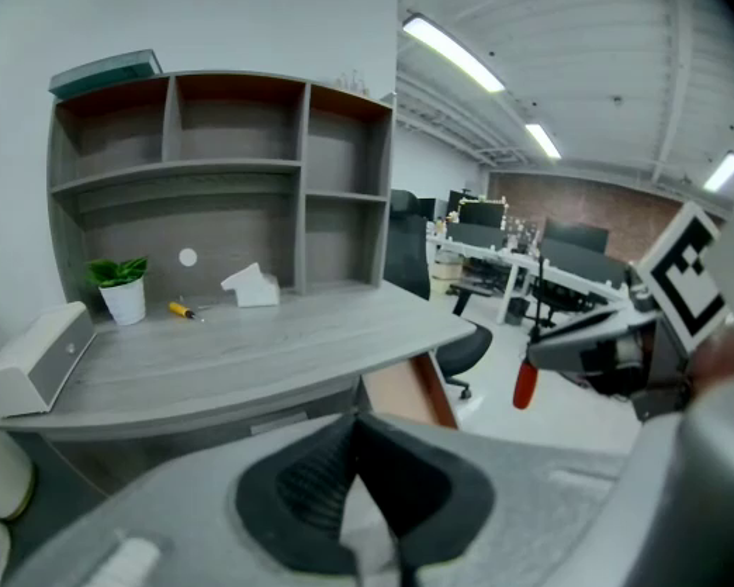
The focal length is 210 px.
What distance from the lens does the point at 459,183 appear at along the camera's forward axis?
452.1 centimetres

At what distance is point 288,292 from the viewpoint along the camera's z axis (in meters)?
0.618

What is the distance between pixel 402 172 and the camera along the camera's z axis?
3736mm

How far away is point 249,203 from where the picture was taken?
54.4 cm

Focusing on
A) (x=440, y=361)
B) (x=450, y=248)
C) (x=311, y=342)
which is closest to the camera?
(x=311, y=342)

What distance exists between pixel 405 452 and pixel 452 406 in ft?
1.591

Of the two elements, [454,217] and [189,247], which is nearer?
[189,247]

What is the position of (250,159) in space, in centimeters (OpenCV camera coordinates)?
(-26.0, -31.5, 40.7)

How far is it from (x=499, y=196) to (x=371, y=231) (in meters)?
5.765

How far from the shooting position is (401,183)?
379.2 cm

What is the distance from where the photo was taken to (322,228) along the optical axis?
688mm

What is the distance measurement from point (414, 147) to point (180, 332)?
4627 millimetres

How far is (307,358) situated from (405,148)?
441.8 centimetres

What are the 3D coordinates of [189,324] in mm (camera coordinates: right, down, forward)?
(-398, 65, 379)

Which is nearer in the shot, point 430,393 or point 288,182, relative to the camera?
point 430,393

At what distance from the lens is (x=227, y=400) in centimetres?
23.0

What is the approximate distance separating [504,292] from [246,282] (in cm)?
420.9

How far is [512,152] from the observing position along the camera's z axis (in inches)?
149.99

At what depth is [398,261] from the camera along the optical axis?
1240 mm

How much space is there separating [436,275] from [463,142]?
314.4 centimetres

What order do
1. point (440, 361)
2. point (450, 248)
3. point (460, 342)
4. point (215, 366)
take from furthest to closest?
point (450, 248), point (460, 342), point (440, 361), point (215, 366)

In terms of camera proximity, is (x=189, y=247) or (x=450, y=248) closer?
(x=189, y=247)

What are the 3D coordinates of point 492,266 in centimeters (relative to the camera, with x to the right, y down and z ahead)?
(248.5, -54.8, 391.9)
